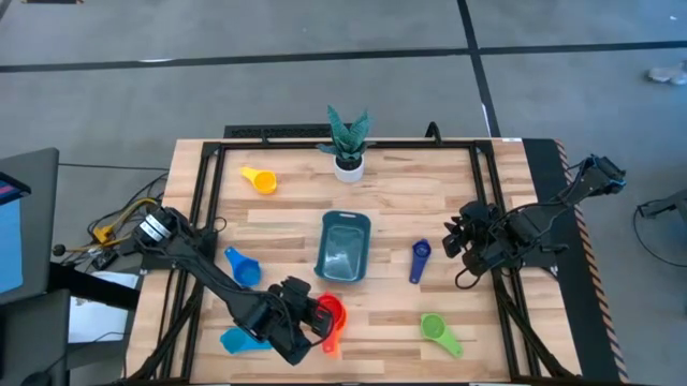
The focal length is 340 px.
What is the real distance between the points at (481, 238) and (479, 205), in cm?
7.8
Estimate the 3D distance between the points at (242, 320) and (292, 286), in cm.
15.9
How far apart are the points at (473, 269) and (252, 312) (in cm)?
47.2
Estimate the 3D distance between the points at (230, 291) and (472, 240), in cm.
56.3
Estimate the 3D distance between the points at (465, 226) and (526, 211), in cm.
13.8
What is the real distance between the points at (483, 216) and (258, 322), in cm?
55.4
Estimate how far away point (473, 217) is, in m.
0.80
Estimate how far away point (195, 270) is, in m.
0.63
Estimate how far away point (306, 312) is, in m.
0.81
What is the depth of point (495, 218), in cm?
86.7
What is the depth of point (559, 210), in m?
0.69
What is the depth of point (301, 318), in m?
0.79
